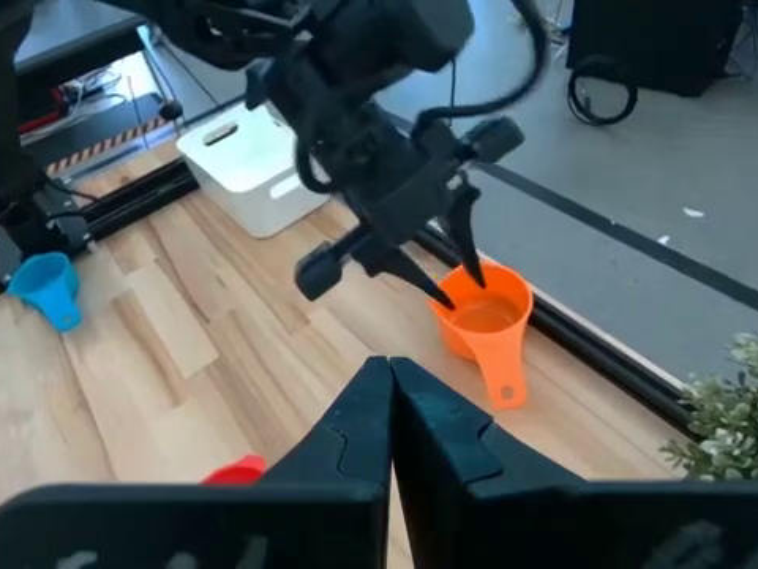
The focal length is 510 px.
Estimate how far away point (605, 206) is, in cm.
178.3
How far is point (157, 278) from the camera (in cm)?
63.7
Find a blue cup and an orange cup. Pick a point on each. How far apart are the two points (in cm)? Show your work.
Blue cup: pixel (45, 278), depth ~ 64.5 cm
Orange cup: pixel (491, 308), depth ~ 47.0 cm
Difference across the image ~ 51.7 cm
Depth difference = 64.5 - 47.0 = 17.5 cm
Distance = sqrt(difference across the image**2 + depth difference**2) = sqrt(51.7**2 + 17.5**2) = 54.6 cm
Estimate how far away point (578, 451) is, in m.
0.399
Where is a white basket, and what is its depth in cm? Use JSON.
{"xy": [239, 149], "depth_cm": 73.5}
